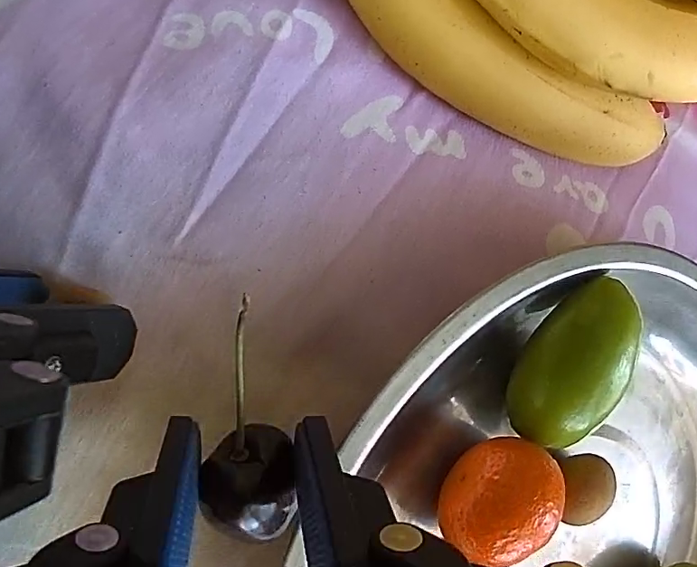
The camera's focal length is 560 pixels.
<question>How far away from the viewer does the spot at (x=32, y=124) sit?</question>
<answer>14.8 centimetres</answer>
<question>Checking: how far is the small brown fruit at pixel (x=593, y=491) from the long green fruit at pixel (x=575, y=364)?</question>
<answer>5.1 centimetres</answer>
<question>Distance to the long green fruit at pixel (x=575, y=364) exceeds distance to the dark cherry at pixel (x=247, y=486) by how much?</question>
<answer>4.0 centimetres</answer>
